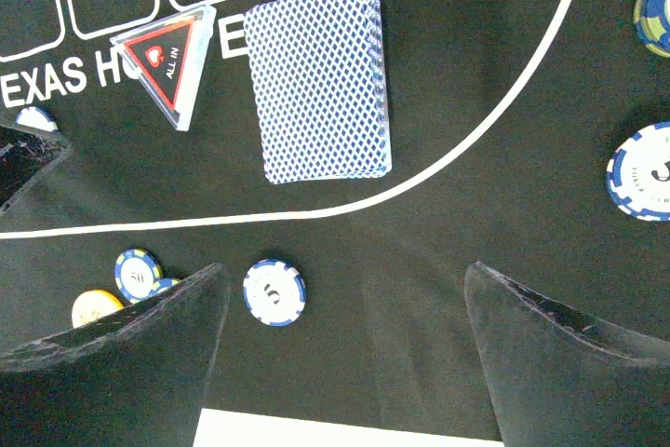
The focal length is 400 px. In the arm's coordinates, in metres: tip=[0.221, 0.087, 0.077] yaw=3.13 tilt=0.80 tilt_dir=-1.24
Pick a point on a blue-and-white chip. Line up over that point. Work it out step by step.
Blue-and-white chip: pixel (667, 168)
Where the gripper would land: (391, 238)
Offset right in the image ≈ 0.120 m
Offset up in the image ≈ 0.037 m
Image right, in the arm's axes = (cos(yaw), sin(yaw)) = (cos(3.13), sin(3.13)) = (-1.000, 0.012)
Image up, in the arm's axes = (-sin(yaw), cos(yaw)) = (-0.012, -1.000)
Move = offset right × image right + offset up × image up = 0.120 × (-1.000, 0.012) + 0.037 × (-0.012, -1.000) = (-0.120, -0.036) m
New position = tip + move = (0.221, 0.087) + (-0.120, -0.036) = (0.101, 0.051) m
Length of the move = √((-0.120)² + (-0.036)²) = 0.125 m
Lined up to begin with (within 0.02 m)? 0.125 ≥ 0.02, so no
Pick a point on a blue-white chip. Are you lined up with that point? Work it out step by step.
Blue-white chip: pixel (273, 284)
Where the gripper would land: (391, 238)
Offset right in the image ≈ -0.069 m
Offset up in the image ≈ -0.030 m
Image right, in the arm's axes = (cos(yaw), sin(yaw)) = (cos(3.13), sin(3.13)) = (-1.000, 0.012)
Image up, in the arm's axes = (-sin(yaw), cos(yaw)) = (-0.012, -1.000)
Move = offset right × image right + offset up × image up = -0.069 × (-1.000, 0.012) + (-0.030) × (-0.012, -1.000) = (0.069, 0.029) m
New position = tip + move = (0.221, 0.087) + (0.069, 0.029) = (0.290, 0.116) m
Length of the move = √(0.069² + 0.029²) = 0.075 m
Lined up (within 0.02 m)? 0.075 ≥ 0.02, so no
